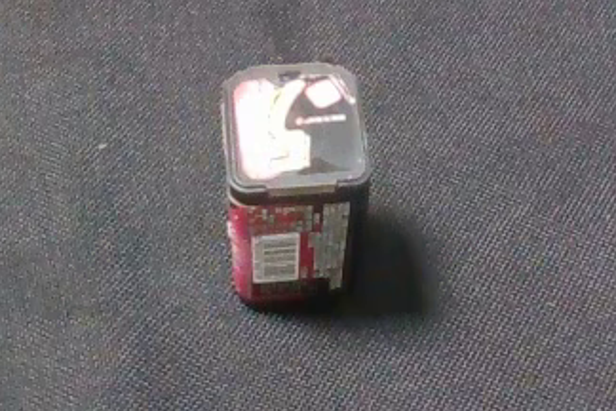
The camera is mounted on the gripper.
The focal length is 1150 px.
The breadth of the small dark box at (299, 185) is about 42 mm.
